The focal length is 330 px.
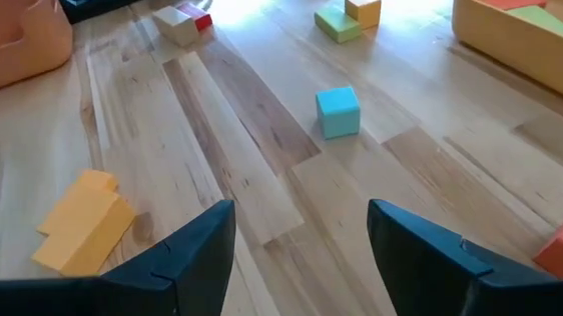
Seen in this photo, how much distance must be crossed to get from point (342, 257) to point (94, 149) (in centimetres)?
25.1

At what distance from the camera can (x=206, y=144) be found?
292 millimetres

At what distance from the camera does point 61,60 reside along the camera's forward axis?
41.3 cm

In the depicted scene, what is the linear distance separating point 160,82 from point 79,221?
19.5 cm

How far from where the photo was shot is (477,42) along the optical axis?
12.48 inches

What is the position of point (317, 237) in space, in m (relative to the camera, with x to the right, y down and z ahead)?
(0.024, 0.054, 0.221)

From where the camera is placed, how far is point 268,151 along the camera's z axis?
0.277 metres

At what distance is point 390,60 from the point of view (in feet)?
1.102

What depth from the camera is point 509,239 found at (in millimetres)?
204

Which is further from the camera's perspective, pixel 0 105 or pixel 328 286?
pixel 0 105

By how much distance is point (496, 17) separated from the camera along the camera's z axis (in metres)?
0.285

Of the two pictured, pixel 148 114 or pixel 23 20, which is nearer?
pixel 148 114

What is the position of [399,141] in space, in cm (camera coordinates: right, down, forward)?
(9.5, -1.3, 26.6)

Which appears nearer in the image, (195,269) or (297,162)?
(195,269)

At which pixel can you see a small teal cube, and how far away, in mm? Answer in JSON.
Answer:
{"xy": [338, 111], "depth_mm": 256}

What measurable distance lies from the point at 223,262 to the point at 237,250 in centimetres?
13.8

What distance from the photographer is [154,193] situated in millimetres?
264

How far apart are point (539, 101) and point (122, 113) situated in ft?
1.272
